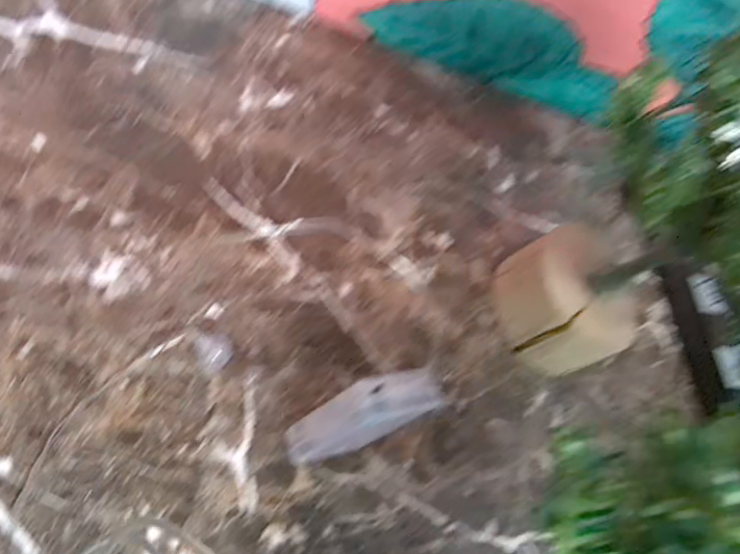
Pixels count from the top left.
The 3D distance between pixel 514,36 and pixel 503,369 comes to 308 mm.
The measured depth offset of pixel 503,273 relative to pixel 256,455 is 179 mm.
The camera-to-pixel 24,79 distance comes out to 388 mm.
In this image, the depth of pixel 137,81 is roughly 437 mm.
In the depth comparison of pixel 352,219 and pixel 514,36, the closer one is pixel 352,219.
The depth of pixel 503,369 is 528 mm.
